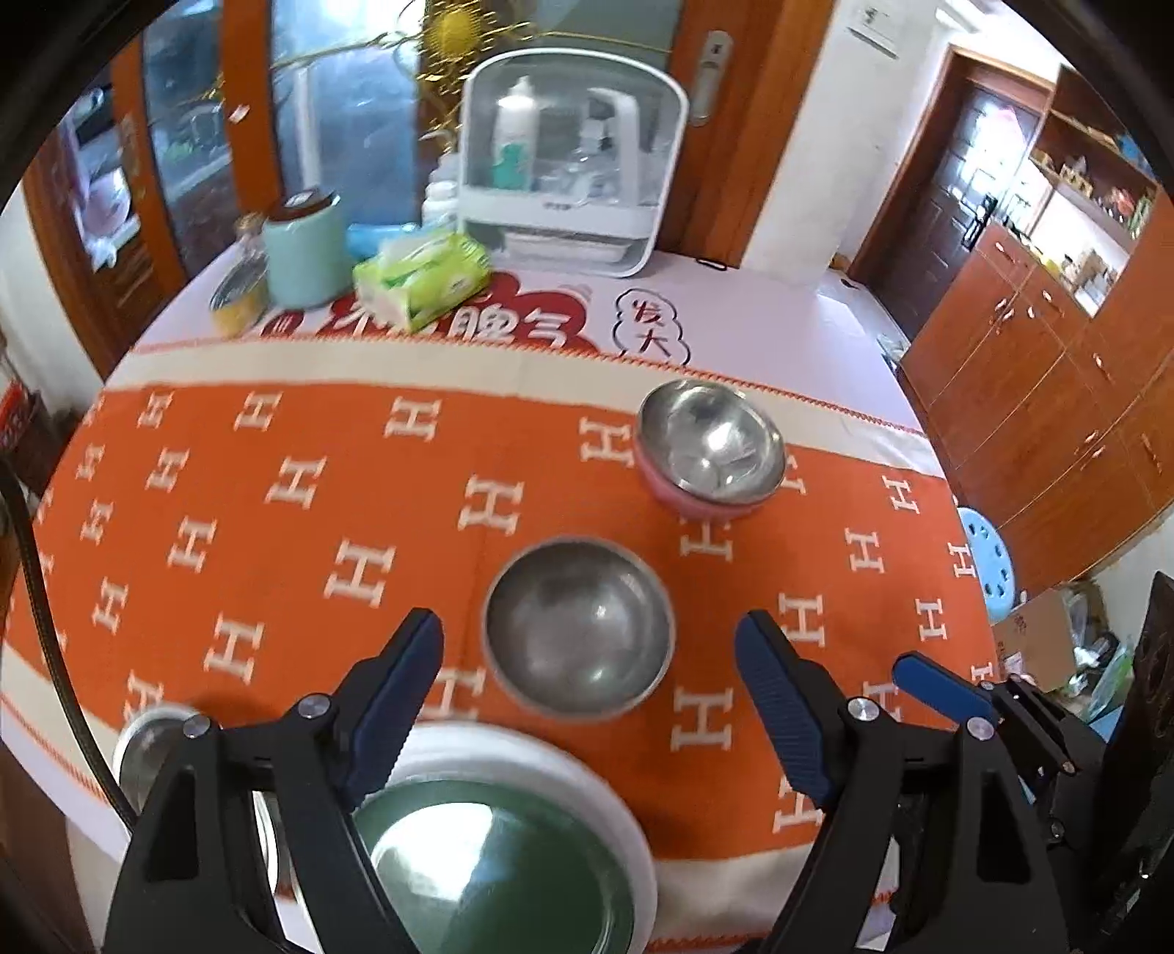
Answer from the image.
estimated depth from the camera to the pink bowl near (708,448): 36cm.
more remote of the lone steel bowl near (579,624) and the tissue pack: The tissue pack.
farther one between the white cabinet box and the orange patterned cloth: The white cabinet box.
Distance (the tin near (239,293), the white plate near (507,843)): 61cm.
